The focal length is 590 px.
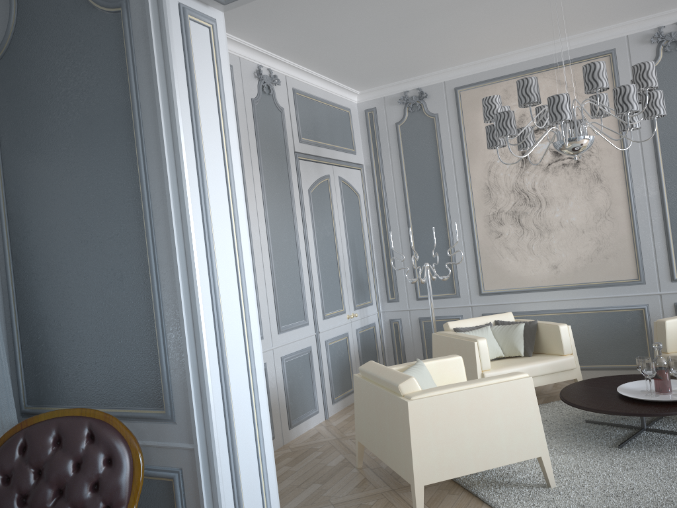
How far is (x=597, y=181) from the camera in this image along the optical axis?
183 inches

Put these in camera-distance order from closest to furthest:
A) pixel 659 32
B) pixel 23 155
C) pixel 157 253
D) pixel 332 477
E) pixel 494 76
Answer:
pixel 157 253, pixel 23 155, pixel 332 477, pixel 659 32, pixel 494 76

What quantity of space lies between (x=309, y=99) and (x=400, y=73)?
87 cm

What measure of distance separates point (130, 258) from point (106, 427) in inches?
22.1

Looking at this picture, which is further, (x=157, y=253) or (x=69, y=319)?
(x=69, y=319)

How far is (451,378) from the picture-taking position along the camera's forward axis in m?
3.46

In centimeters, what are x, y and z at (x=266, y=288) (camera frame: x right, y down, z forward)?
(-49, 31, 400)

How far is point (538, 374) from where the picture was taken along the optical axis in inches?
160

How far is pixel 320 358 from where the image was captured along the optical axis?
177 inches

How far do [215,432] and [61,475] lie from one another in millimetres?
486

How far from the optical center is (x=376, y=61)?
469cm

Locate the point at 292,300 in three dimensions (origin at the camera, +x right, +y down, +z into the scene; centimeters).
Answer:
(-33, 41, 426)

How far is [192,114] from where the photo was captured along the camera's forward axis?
1980 mm

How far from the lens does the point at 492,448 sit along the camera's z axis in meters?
2.73

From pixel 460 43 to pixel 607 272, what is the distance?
2.14m

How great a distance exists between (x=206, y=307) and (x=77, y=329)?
59 cm

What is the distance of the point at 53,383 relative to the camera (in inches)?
88.4

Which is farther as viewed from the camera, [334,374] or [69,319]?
[334,374]

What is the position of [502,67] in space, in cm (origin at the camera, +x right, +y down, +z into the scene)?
(139, -150, 497)

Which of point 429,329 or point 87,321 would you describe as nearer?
point 87,321

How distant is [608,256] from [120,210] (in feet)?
12.8

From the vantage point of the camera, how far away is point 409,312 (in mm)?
5450

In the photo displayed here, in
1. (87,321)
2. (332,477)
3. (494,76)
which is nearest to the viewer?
(87,321)
